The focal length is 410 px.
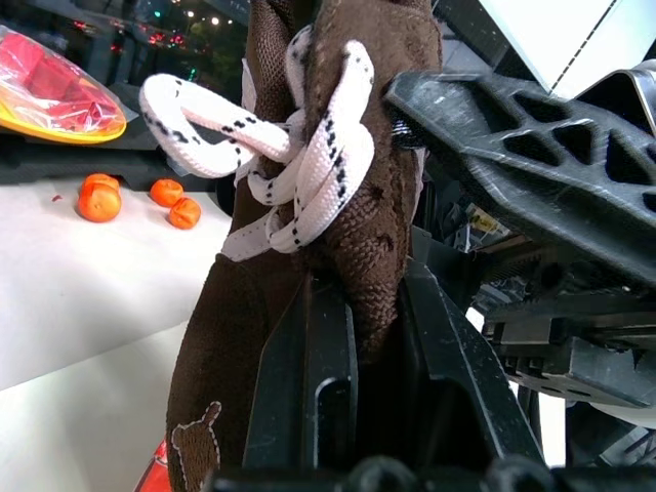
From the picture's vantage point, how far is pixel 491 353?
0.209 ft

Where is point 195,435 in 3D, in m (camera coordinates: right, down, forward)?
(-0.034, 0.049, 0.103)

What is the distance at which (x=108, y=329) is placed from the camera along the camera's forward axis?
31.7 cm

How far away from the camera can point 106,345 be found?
303mm

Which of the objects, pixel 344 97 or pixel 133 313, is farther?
pixel 133 313

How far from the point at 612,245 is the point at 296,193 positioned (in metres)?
0.056

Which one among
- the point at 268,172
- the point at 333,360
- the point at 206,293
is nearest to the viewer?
the point at 333,360

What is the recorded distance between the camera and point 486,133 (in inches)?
2.84

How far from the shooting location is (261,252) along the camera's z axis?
10.5 cm

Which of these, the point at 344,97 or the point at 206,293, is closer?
the point at 344,97

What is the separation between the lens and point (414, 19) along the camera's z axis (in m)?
0.091

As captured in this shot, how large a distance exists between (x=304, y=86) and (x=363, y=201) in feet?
0.092

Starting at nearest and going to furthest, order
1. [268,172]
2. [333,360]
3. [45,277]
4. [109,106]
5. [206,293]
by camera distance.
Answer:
[333,360]
[268,172]
[206,293]
[45,277]
[109,106]

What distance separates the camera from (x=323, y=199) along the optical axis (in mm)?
67

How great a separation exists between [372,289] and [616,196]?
1.74 inches

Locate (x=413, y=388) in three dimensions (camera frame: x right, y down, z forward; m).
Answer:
(0.014, 0.022, 0.063)

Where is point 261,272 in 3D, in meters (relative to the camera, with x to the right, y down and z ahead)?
(-0.017, 0.007, 0.105)

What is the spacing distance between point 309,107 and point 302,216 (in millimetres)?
20

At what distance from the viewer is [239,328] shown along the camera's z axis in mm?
104

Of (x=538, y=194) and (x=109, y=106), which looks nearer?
(x=538, y=194)

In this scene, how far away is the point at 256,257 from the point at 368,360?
0.157 ft

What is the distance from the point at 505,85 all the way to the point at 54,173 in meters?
0.477

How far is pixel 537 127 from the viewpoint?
0.070 meters
